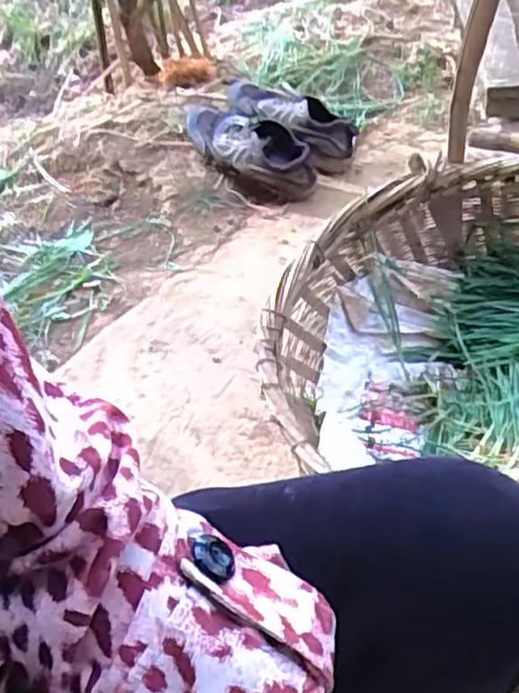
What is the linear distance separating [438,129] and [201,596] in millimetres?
1233

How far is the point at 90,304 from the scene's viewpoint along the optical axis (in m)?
1.132

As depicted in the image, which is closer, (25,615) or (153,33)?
(25,615)

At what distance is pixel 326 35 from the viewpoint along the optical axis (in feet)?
5.145

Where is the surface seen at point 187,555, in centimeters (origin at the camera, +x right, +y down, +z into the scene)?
(-3.6, 10.4, 34.2)

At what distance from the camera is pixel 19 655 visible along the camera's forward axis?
329 mm

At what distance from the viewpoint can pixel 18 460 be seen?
29.9cm

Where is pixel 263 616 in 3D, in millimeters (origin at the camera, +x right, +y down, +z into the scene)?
(2, 134, 339)

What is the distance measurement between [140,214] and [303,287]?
1.614 ft

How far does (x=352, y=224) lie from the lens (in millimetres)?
893

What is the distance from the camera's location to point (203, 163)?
127.3 cm

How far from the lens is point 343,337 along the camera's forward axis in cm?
91.5

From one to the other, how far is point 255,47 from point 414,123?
15.81 inches

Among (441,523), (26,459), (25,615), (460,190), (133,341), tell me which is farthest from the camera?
(133,341)

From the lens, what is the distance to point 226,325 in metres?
1.090

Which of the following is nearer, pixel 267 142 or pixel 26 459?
pixel 26 459

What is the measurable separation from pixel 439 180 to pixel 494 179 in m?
0.073

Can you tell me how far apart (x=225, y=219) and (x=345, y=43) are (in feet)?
1.911

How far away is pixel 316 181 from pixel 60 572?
1059mm

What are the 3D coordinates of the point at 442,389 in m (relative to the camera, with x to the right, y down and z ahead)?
(0.239, 0.057, 0.888)

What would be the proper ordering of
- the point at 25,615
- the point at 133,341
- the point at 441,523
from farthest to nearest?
the point at 133,341
the point at 441,523
the point at 25,615

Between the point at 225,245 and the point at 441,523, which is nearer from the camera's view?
the point at 441,523

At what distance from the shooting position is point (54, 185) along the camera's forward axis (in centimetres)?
133.8
